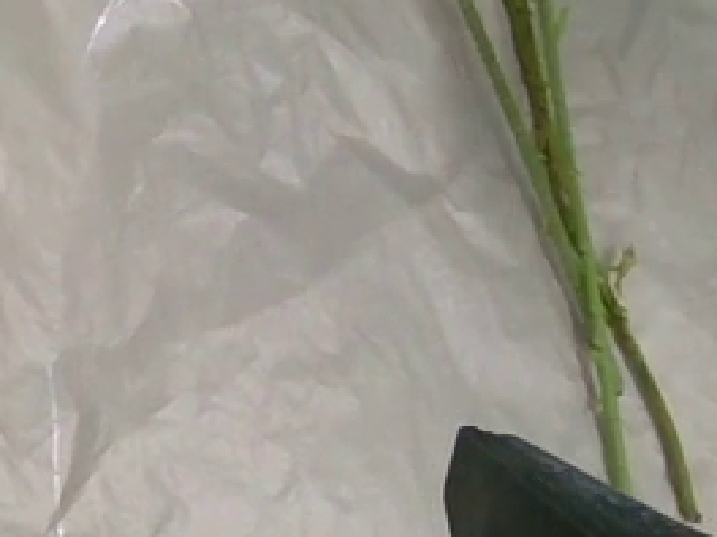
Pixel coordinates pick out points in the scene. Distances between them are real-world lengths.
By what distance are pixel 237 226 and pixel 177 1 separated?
7.8cm

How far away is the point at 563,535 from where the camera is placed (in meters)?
0.116

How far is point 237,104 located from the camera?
393 millimetres

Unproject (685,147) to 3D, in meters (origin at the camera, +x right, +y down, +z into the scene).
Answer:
(0.121, -0.045, 0.476)

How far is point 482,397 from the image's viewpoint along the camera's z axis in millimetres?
410

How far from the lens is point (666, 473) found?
1.433 ft

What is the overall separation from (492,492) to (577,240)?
308 mm

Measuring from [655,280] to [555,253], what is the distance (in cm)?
4.3

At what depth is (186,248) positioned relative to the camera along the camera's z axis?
0.374 meters

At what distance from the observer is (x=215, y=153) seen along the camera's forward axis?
386 millimetres

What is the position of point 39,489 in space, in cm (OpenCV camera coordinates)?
(-9.5, 6.6, 33.5)

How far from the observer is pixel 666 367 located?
1.469 feet

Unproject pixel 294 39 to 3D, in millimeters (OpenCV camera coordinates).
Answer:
(-23, -78, 406)

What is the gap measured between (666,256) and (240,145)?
170 millimetres

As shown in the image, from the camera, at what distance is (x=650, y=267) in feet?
1.496

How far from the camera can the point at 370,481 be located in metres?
0.384
